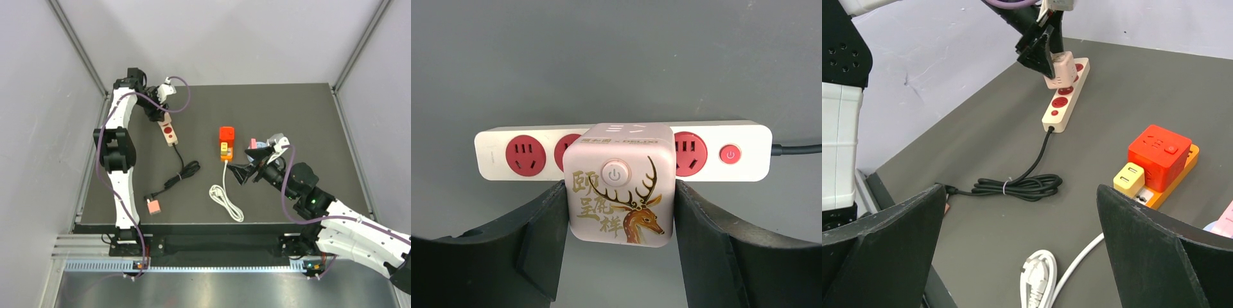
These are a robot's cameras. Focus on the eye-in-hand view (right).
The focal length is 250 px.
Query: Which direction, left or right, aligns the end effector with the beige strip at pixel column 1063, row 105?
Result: right
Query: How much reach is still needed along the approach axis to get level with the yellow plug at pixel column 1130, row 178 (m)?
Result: 0.112
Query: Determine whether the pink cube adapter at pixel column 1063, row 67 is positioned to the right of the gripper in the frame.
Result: yep
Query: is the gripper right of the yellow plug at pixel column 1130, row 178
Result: nope
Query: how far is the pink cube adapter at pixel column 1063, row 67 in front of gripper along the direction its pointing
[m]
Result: 0.388
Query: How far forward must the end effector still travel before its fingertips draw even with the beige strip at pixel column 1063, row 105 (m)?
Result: 0.358
